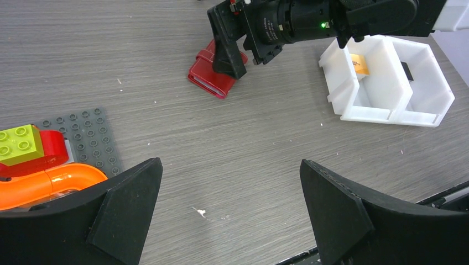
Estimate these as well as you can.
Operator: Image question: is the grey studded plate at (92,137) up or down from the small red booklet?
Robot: down
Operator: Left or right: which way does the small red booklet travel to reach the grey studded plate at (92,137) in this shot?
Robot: left
